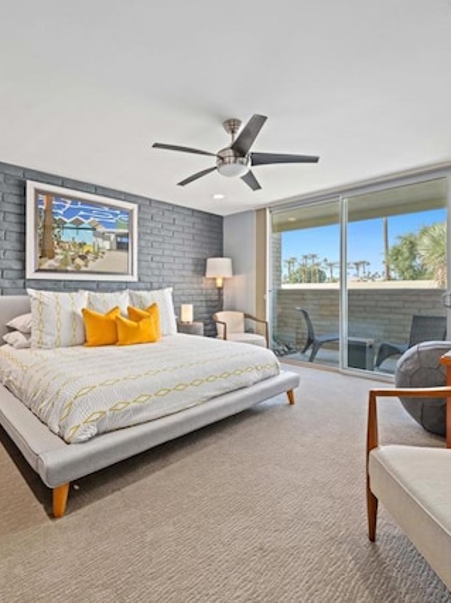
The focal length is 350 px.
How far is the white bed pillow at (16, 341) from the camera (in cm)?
327.4
